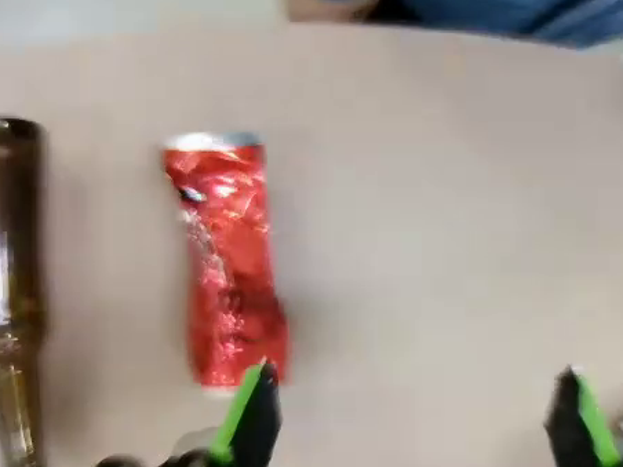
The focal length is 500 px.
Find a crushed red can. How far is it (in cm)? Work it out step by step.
Location: (237, 328)
Endpoints: (190, 263), (269, 252)
Apparent size = sqrt((269 - 190)^2 + (263 - 252)^2) = 80 px
True size: about 4.1 cm
Depth = focal length * true size / apparent size = 500 * 4.1 / 80 = 25.6 cm
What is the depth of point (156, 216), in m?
0.266
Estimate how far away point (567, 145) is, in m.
0.365
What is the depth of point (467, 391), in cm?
33.6
